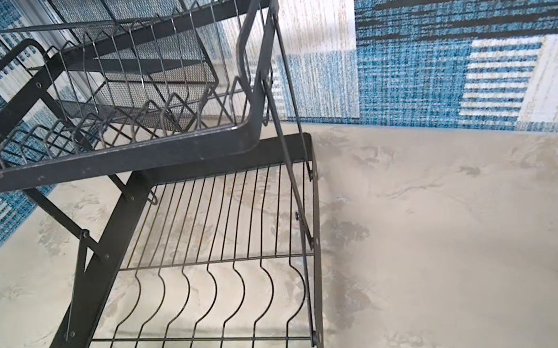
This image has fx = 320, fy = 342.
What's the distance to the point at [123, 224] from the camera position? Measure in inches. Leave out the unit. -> 17.7
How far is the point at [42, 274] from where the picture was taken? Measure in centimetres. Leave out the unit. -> 48.9
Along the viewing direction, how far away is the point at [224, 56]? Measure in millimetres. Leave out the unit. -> 584
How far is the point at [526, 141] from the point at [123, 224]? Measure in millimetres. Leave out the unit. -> 547
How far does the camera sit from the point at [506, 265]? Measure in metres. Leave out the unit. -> 0.342
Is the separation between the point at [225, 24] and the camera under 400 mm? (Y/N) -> N
